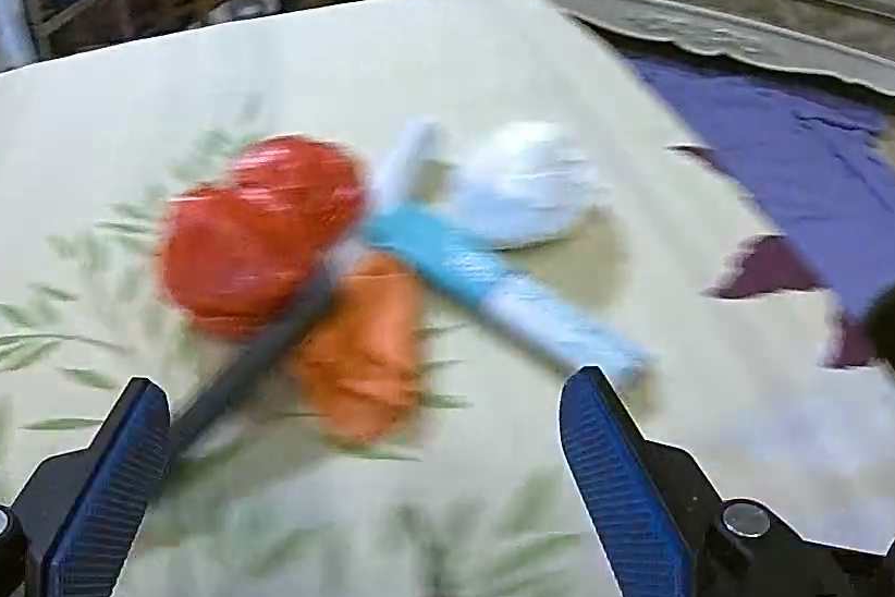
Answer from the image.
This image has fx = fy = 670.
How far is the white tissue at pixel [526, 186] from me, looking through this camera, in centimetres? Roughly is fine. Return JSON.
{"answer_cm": 19}
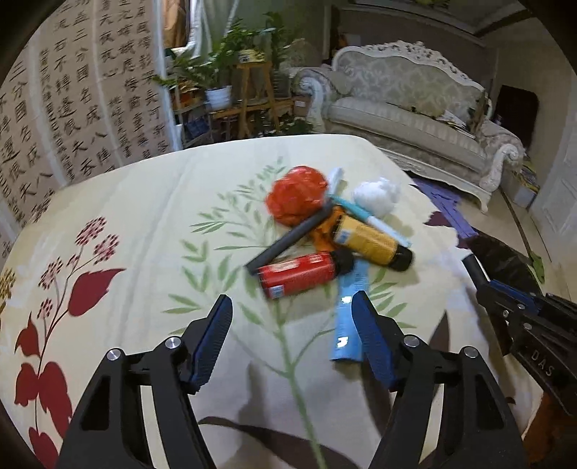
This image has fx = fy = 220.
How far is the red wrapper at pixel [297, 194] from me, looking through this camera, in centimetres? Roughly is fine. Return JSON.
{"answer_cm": 18}
